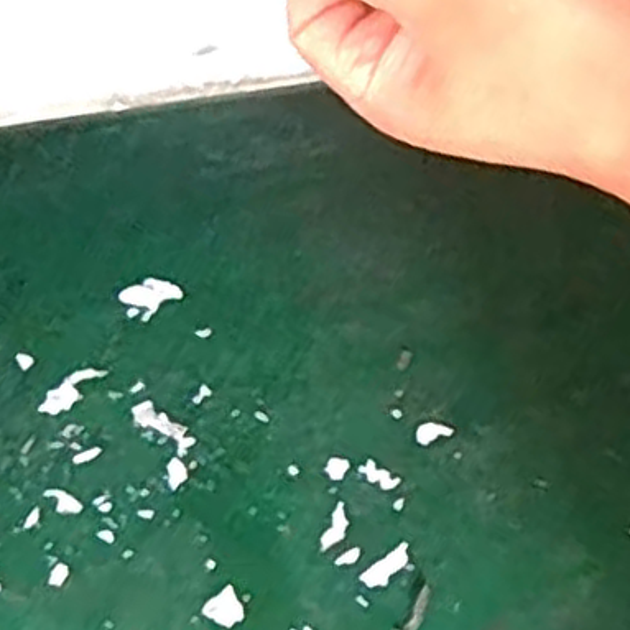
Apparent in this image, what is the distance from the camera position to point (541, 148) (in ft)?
1.018

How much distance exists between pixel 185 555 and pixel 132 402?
0.416ft

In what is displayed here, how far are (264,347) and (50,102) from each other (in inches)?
13.79

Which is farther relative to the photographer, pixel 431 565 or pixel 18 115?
pixel 431 565

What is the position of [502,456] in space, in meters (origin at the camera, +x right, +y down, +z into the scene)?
(0.124, 0.094, 0.726)

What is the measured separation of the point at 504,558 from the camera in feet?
2.225

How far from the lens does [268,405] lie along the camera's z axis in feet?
2.486

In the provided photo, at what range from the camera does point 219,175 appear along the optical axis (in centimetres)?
88.0

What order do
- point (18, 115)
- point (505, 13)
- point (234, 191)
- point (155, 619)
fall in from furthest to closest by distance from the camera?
1. point (234, 191)
2. point (155, 619)
3. point (18, 115)
4. point (505, 13)

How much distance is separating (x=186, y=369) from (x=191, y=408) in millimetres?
37

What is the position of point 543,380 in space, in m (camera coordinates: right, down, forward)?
(0.156, 0.045, 0.748)

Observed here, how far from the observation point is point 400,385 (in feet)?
2.497

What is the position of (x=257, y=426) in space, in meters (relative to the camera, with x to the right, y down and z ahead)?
(-0.040, 0.077, 0.745)

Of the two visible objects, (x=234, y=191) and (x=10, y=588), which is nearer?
(x=10, y=588)

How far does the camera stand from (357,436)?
0.737m

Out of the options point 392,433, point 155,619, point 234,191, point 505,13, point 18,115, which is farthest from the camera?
point 234,191

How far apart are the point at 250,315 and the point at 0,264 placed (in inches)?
7.95

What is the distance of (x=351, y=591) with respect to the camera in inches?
26.08

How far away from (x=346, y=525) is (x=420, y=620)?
0.254 feet

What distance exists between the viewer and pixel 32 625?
2.142ft

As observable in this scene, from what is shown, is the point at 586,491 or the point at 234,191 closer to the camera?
the point at 586,491

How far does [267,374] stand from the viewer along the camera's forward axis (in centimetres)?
77.6

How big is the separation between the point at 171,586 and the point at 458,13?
46.9cm
